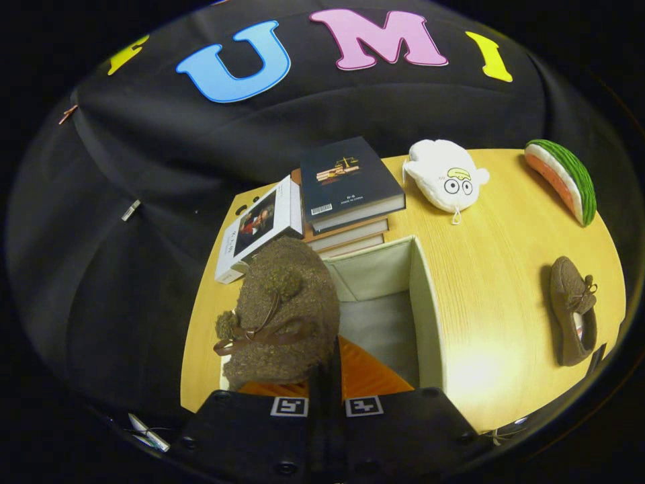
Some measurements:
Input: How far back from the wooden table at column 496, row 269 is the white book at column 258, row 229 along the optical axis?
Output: Around 13.7 cm, I think.
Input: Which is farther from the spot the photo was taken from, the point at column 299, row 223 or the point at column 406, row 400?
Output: The farther one is the point at column 299, row 223.
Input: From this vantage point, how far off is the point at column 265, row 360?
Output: I'd estimate 9.6 cm.
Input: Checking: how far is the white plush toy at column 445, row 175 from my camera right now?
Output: Approximately 35.2 cm.
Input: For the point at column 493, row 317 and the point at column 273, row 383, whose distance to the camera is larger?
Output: I think the point at column 493, row 317.
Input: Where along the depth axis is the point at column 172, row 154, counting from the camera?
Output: Around 59.1 cm.
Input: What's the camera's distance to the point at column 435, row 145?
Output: Looks like 38.4 cm.
